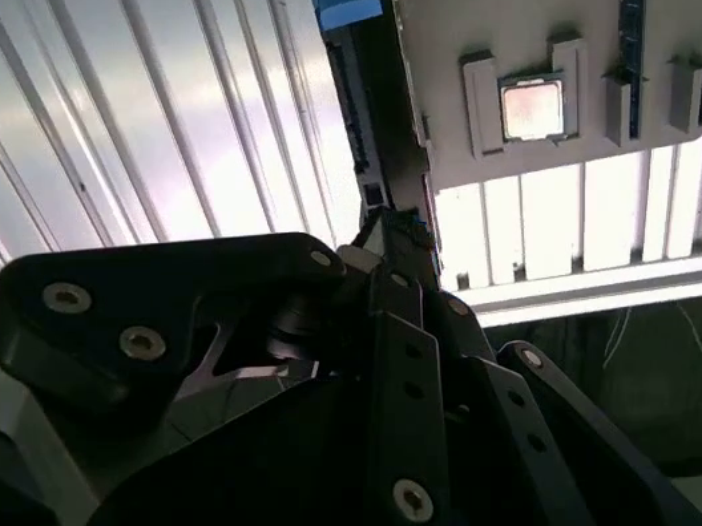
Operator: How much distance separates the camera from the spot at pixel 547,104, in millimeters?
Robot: 290
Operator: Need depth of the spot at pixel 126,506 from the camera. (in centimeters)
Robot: 5.7
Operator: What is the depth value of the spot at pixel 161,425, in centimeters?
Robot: 7.6
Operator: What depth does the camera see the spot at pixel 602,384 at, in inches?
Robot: 58.1
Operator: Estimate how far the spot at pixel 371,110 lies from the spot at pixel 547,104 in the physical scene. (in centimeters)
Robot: 16.9
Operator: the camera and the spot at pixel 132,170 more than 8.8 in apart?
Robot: Yes
